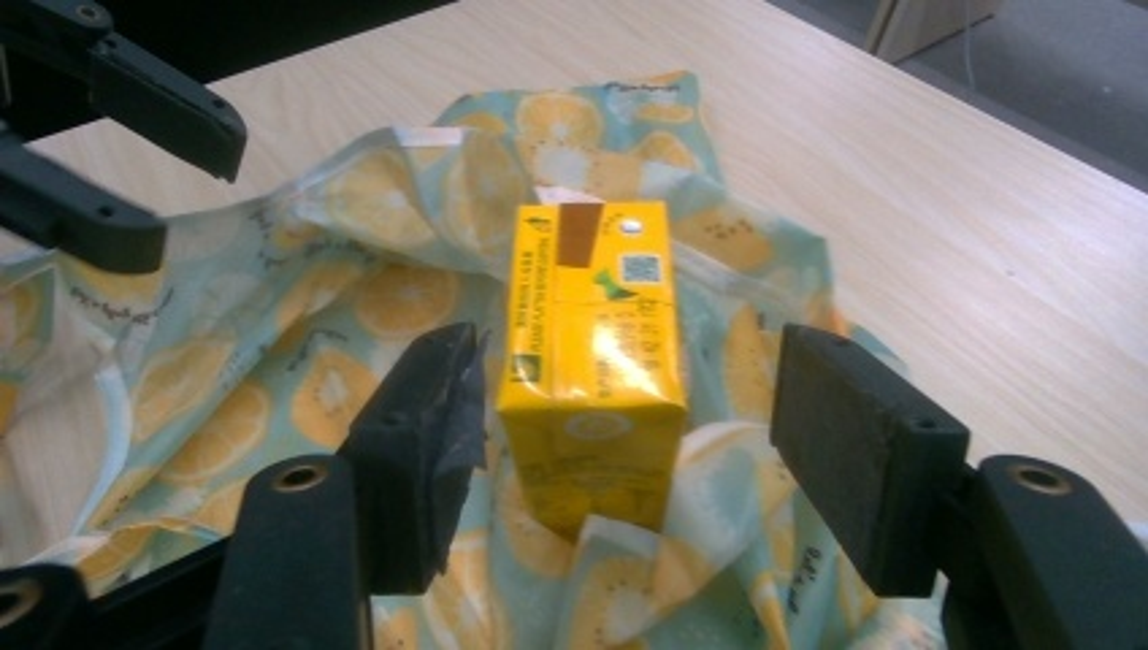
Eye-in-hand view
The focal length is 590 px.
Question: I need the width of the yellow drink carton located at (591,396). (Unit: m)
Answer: 0.04 m

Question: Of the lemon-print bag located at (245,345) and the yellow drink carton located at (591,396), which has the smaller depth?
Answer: the yellow drink carton

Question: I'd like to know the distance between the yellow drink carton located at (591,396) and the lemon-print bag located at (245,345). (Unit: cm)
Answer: 19 cm

